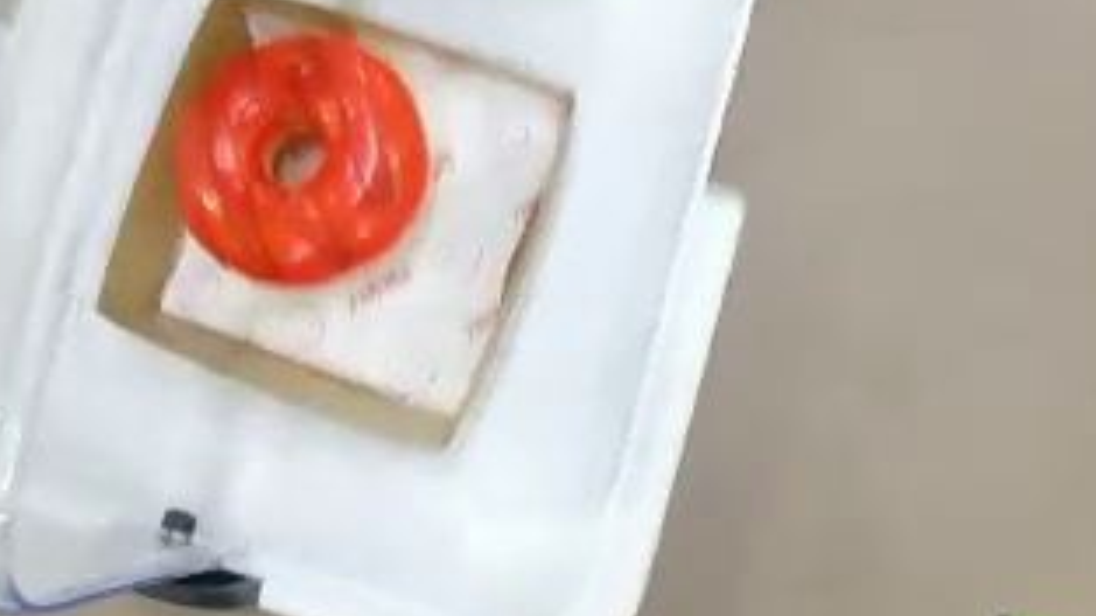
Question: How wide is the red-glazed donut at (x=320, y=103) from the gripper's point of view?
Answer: Approx. 8.5 centimetres.

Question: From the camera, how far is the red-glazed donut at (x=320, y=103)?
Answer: Approx. 41.2 centimetres.

